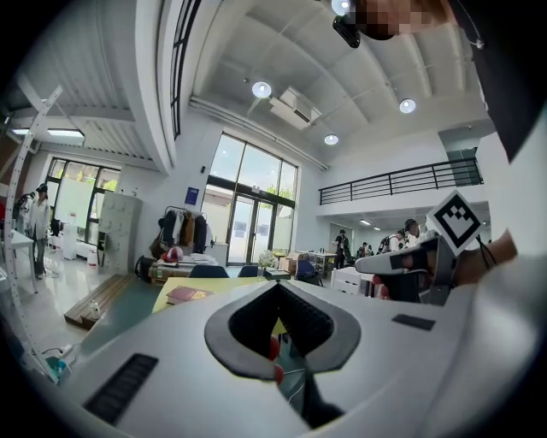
**Question:** Report the depth value at point (195, 204).
**Answer:** 3.14 m

**Question:** Check: point (238, 168) nearer than 2 m to camera? Reply YES or NO.
**Answer:** NO

**Question:** Distance of point (192, 249) from the lens?
**Answer:** 2.78 m

